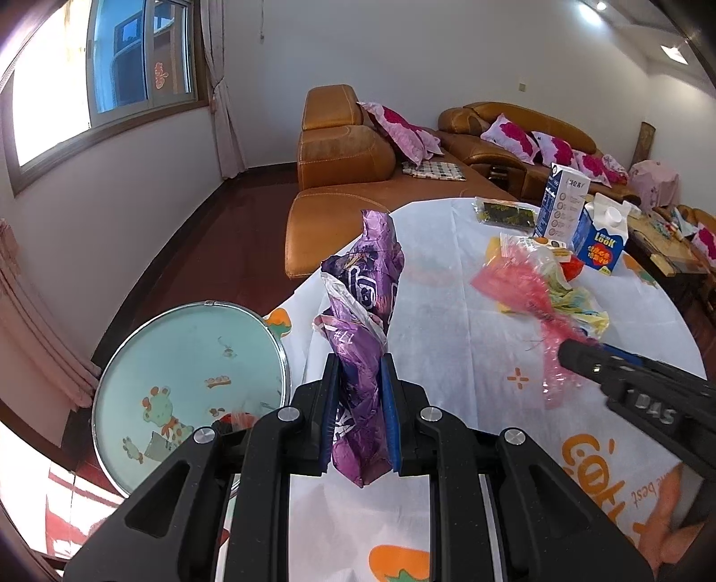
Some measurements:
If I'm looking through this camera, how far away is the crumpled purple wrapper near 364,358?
approximately 4.5 in
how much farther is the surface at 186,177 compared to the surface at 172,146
approximately 9.4 in
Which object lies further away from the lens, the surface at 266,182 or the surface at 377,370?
the surface at 266,182
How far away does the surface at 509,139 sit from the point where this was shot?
approximately 68.3 in
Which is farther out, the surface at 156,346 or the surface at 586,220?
the surface at 586,220
